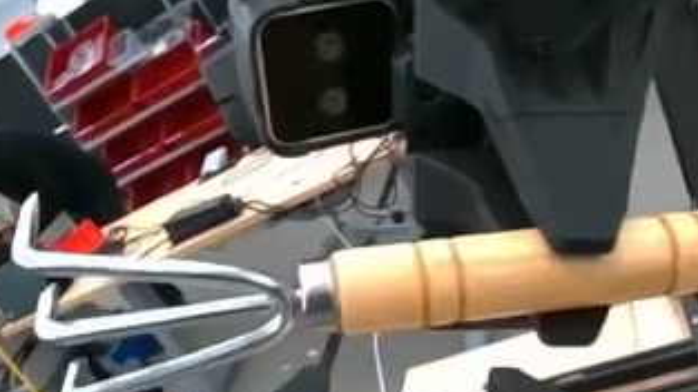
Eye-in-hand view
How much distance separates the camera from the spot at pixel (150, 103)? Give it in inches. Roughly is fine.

199 inches

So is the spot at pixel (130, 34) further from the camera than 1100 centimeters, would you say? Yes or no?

No

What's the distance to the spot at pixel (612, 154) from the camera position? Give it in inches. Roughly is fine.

6 inches

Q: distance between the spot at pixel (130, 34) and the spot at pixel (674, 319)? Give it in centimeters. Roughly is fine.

499 centimeters

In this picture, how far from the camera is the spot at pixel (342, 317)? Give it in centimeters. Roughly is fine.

13 centimeters

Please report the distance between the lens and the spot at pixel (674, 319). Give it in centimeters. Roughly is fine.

73 centimeters

